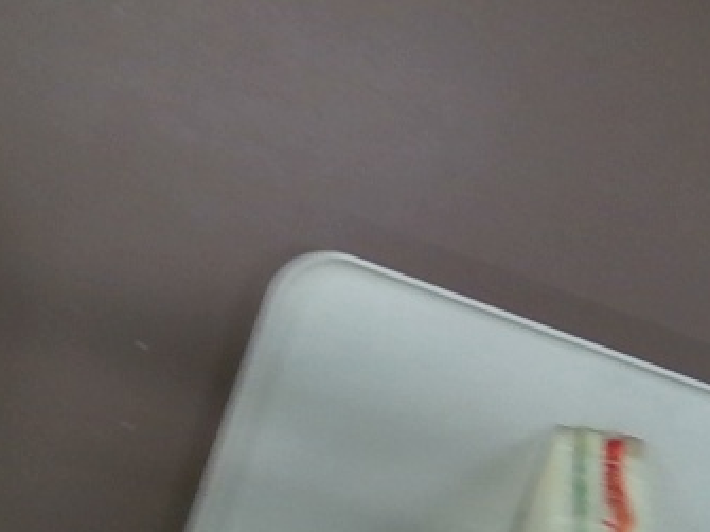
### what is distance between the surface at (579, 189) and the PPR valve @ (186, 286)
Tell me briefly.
I can't spot any PPR valve.

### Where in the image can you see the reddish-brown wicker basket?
I'd need a view that shows the reddish-brown wicker basket, and this one doesn't.

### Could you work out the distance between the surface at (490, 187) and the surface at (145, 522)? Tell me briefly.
26.4 cm

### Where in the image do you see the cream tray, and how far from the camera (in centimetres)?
(350, 465), 44.7 cm

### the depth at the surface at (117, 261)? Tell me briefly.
It's roughly 43.5 cm from the lens.

